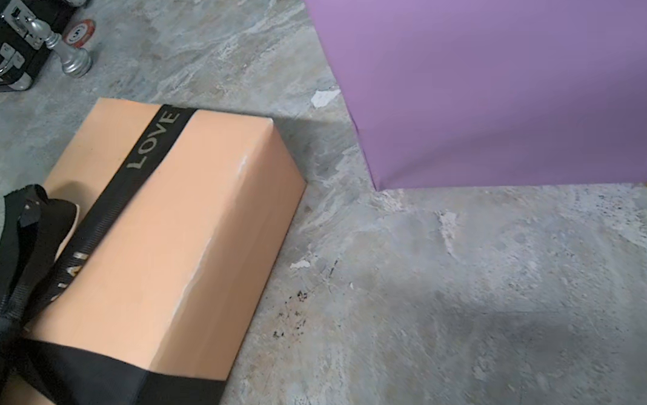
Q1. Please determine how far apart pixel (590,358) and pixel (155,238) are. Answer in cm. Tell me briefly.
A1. The straight-line distance between pixel (590,358) and pixel (155,238) is 19.3cm.

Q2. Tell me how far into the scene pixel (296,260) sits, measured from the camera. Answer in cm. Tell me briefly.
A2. In this image, the depth of pixel (296,260) is roughly 23.1cm.

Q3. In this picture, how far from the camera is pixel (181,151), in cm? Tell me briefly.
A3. In camera coordinates, pixel (181,151) has a depth of 20.4cm.

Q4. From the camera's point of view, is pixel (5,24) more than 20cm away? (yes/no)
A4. Yes

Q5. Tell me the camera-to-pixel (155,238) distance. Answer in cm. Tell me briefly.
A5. Pixel (155,238) sits 18.2cm from the camera.

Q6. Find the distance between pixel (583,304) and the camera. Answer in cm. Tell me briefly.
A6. In this image, the depth of pixel (583,304) is roughly 18.8cm.

